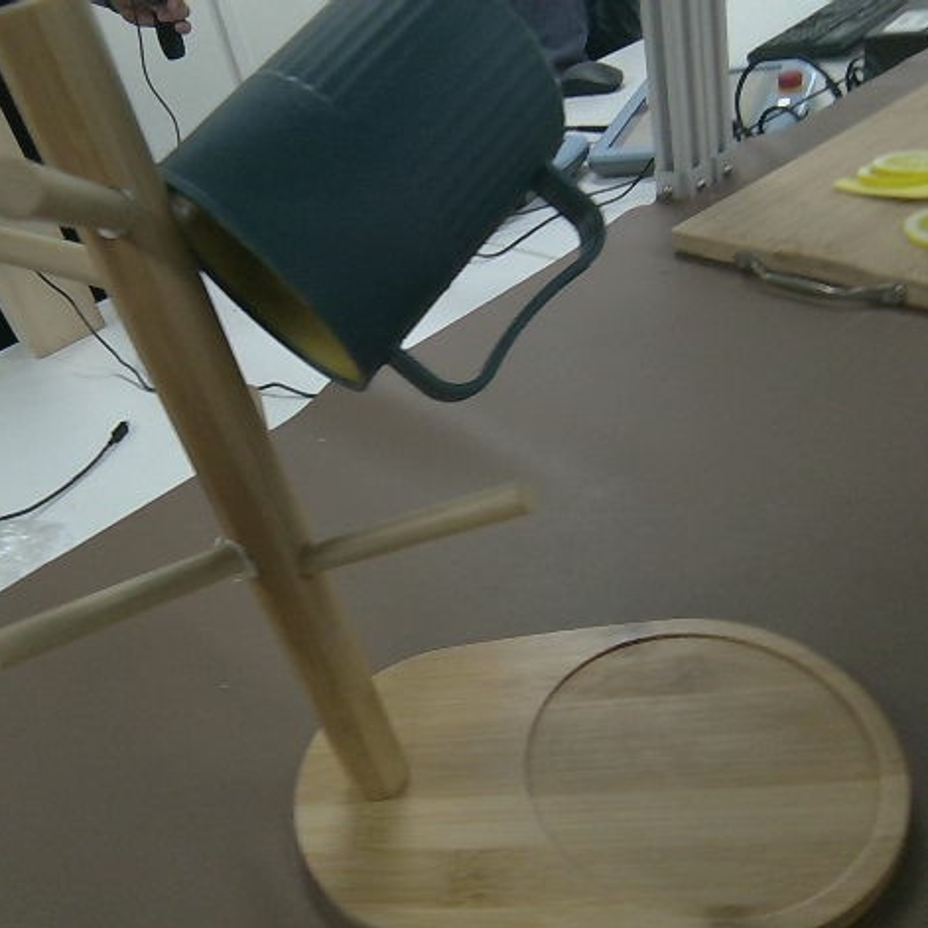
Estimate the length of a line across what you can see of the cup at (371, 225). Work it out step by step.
Actual span ≈ 11.4 cm
Edges: (267, 330), (541, 56)
Span in pixels = √((541 - 267)² + (330 - 56)²) = 387 px
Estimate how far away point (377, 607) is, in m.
0.449
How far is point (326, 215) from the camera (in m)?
0.231
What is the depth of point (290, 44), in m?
0.247
